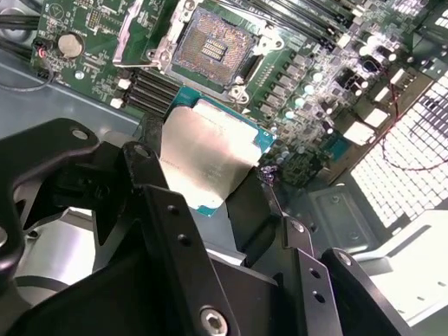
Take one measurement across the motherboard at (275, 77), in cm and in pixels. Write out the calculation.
Actual size ≈ 31.5 cm
Edges: (55, 77), (414, 77)
Apparent size = 414 − 55 = 359 px
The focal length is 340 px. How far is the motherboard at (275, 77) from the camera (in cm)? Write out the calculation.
Distance = focal length × actual size / apparent size = 340 × 31.5 / 359 = 29.8 cm
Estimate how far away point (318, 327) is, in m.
0.076
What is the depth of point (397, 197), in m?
0.264
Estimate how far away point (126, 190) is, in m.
0.098
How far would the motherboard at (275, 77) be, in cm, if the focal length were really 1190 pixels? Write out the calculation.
Distance = focal length × actual size / apparent size = 1190 × 31.5 / 359 = 104.4 cm
